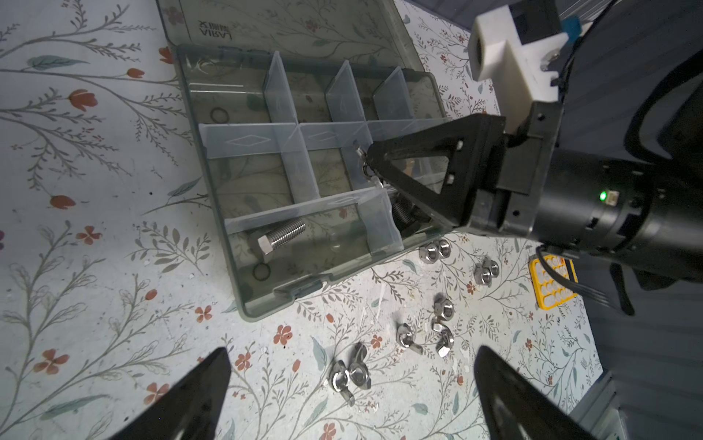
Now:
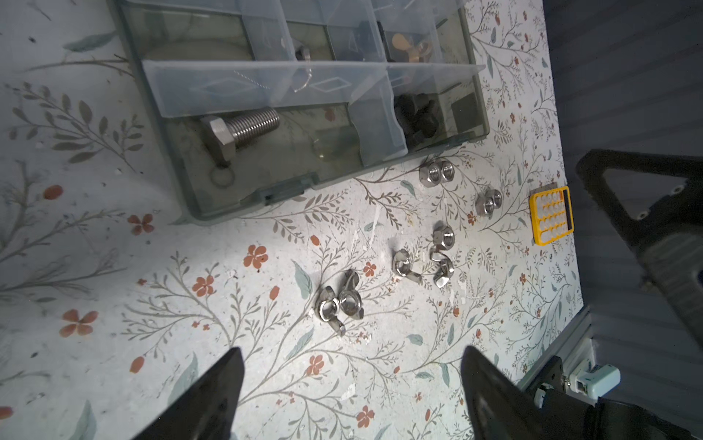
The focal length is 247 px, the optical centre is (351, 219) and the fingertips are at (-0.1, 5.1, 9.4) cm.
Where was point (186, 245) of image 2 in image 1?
[232, 328]
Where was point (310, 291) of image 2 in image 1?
[325, 363]
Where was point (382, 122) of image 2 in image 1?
[383, 223]
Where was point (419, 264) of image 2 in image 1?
[422, 334]
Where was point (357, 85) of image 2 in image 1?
[364, 195]
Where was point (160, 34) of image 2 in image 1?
[226, 175]
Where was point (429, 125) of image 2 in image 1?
[425, 215]
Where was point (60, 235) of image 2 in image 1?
[152, 325]
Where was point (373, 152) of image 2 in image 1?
[377, 243]
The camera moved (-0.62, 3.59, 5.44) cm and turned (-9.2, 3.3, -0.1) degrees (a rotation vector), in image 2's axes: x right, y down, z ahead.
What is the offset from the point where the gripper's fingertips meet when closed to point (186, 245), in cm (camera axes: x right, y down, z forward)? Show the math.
In image 1: (232, 328)
Lens distortion: small, but non-square pixels can throw off triangulation
Depth by eye ≈ 15.8 cm
Right of the camera = (x - centre x) * depth / focal length = (186 - 351) * 15.8 / 247 = -10.6 cm
Down from the camera = (y - centre y) * depth / focal length = (245 - 219) * 15.8 / 247 = 1.7 cm
From the fingertips = (right, down, depth) - fingertips = (-10.6, 1.7, 15.8) - (-0.1, 5.1, 9.4) = (-10.5, -3.4, 6.4) cm
If I closed now, would that point be between the fingertips? no
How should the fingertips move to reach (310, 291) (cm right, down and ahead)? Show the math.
In image 1: (325, 363)
Lens distortion: small, but non-square pixels can throw off triangulation
Depth by eye ≈ 20.2 cm
Right of the camera ≈ -3.4 cm
Down from the camera ≈ 5.5 cm
From the fingertips = (right, down, depth) - fingertips = (-3.4, 5.5, 20.2) - (-0.1, 5.1, 9.4) = (-3.3, 0.4, 10.8) cm
If I closed now, would that point be between the fingertips? no
